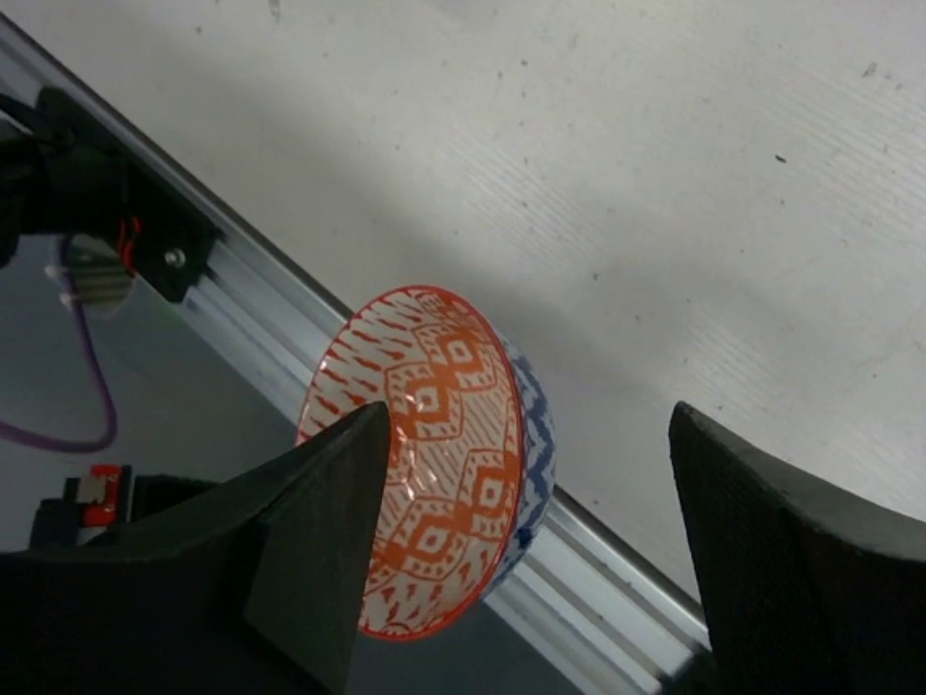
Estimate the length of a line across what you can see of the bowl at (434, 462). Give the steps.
Physical size ≈ 10.7 cm
Edge pixels: (378, 296), (481, 597)
Size in the image = √((481 - 378)² + (597 - 296)²) = 318 px
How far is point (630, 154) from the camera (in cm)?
33.2
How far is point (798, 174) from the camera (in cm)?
30.3
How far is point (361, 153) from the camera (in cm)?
39.5
